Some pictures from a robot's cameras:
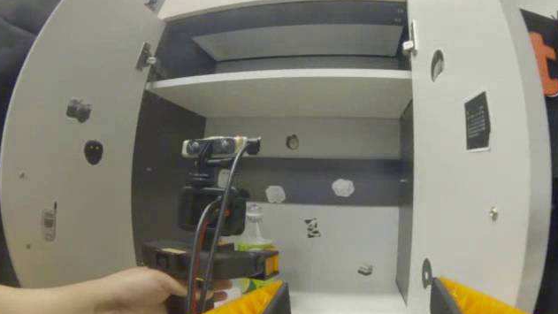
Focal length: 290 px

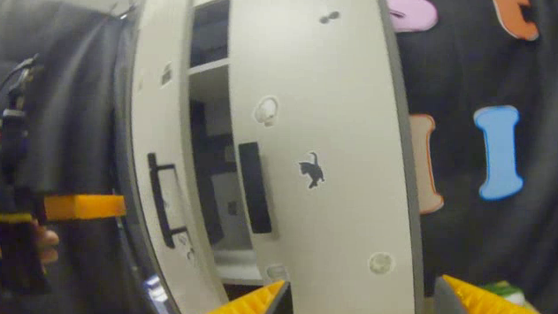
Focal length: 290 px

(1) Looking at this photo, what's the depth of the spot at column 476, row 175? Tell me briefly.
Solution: It's roughly 0.66 metres from the lens.
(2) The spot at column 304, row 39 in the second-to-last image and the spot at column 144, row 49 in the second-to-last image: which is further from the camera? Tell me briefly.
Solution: the spot at column 304, row 39 in the second-to-last image
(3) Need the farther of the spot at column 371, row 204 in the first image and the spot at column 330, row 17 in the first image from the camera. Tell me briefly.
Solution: Farther: the spot at column 371, row 204 in the first image
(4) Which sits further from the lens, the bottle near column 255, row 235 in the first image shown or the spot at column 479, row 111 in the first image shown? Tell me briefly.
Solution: The bottle near column 255, row 235 in the first image shown, I'd say.
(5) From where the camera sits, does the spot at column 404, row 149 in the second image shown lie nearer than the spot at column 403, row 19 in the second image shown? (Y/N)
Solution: Y
